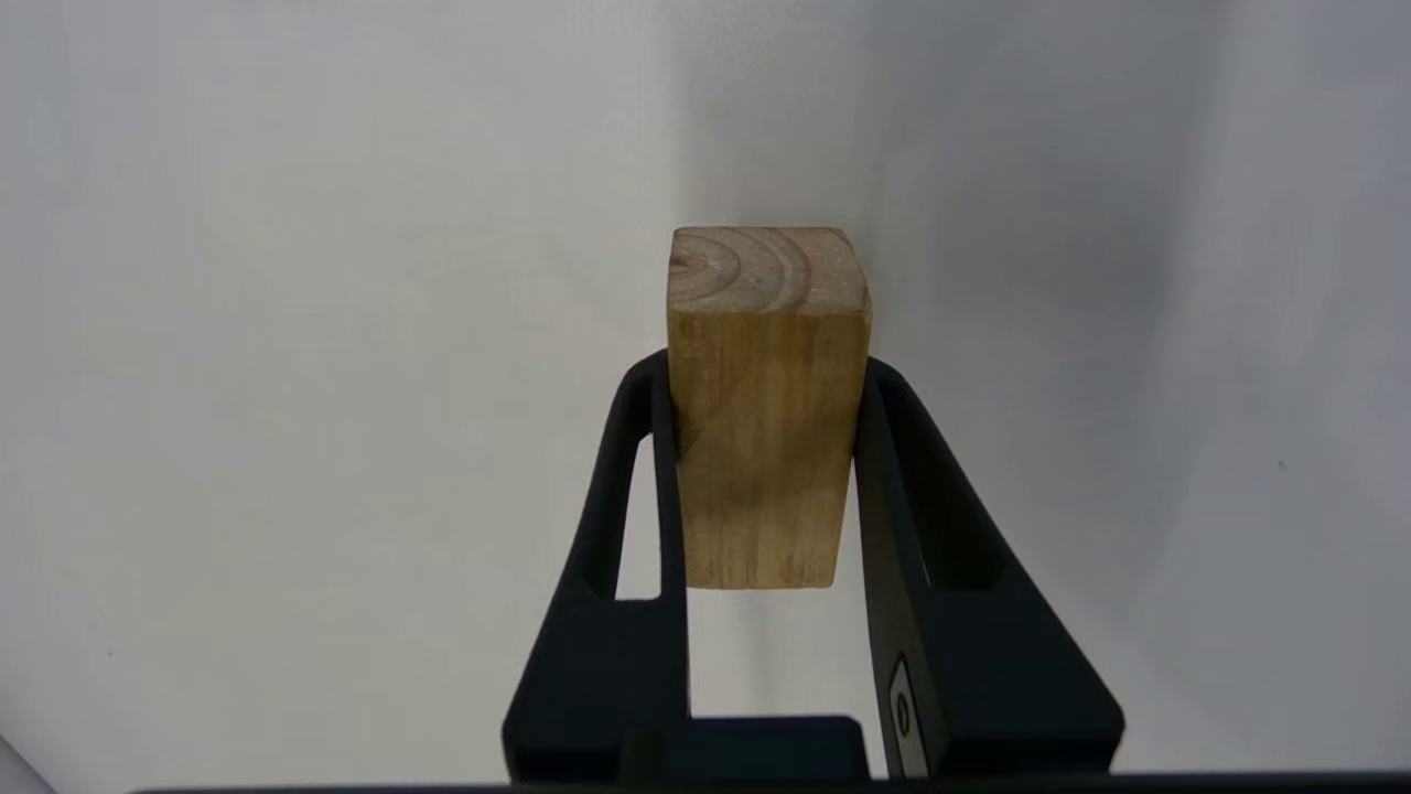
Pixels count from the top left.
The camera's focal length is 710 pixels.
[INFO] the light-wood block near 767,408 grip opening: 29 millimetres.
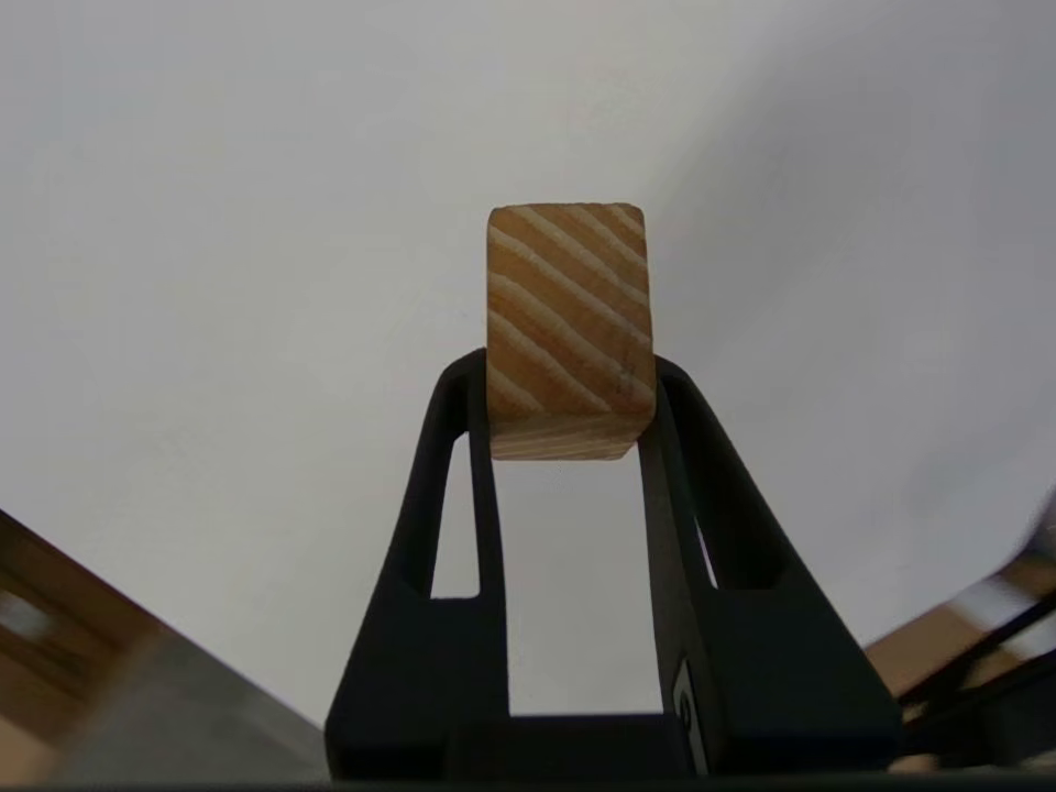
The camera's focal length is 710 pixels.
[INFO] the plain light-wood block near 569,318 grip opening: 26 millimetres.
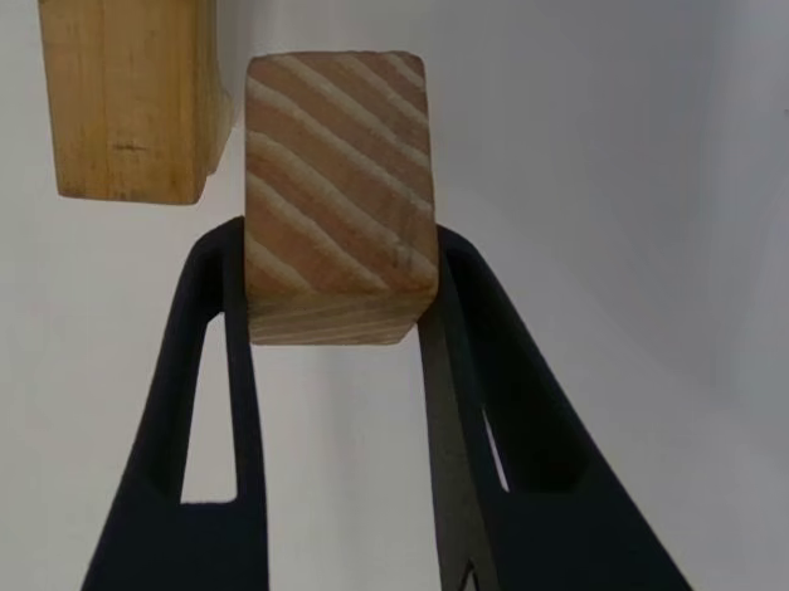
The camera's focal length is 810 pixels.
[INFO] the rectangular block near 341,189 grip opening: 25 millimetres.
